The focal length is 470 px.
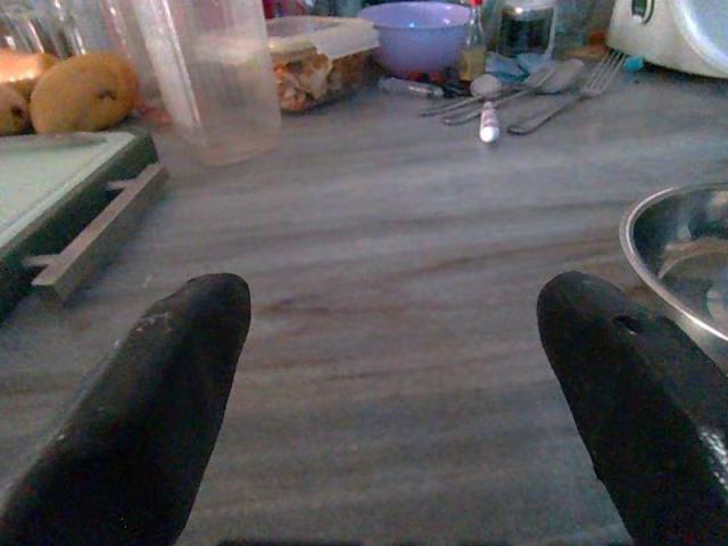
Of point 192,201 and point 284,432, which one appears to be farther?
point 192,201

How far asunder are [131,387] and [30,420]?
0.13m

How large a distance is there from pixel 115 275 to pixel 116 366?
17.8 cm

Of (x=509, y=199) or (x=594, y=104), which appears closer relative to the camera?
(x=509, y=199)

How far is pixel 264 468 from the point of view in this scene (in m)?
0.13

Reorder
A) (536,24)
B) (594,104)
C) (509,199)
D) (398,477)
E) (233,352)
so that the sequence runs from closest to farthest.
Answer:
(233,352), (398,477), (509,199), (594,104), (536,24)

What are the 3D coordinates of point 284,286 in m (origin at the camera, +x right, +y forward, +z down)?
(-0.035, 0.204, 0.007)

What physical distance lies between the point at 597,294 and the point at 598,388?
1.7cm

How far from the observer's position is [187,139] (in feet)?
1.05

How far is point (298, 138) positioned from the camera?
1.161 ft

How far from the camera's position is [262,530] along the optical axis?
119 millimetres

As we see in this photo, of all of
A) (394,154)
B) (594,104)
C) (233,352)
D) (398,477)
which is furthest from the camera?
(594,104)

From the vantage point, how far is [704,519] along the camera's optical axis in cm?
5.5

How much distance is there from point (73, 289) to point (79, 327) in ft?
0.08

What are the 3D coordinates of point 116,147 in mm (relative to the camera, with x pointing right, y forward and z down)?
(-166, 308, -82)

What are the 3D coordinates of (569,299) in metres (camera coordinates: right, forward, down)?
(0.038, 0.086, 0.005)

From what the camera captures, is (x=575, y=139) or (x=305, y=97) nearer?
(x=575, y=139)

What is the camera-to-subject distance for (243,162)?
323 millimetres

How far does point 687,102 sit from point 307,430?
1.323 feet

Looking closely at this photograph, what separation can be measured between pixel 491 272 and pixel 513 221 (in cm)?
4.7

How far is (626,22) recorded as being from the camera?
0.45 meters

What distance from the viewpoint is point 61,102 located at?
0.36 meters

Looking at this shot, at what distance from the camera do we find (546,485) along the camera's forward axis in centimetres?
12.4
